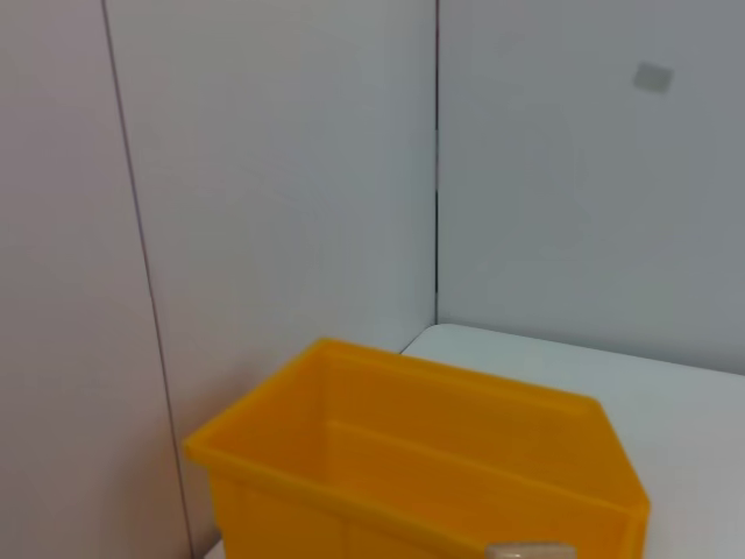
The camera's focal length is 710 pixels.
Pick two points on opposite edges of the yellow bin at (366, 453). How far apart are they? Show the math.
Real span: about 23.6 cm
Opposite edges: (186, 449), (622, 449)
Span in pixels = 622 - 186 = 436 px
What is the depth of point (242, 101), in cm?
44.8
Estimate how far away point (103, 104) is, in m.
0.353
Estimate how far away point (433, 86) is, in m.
0.709
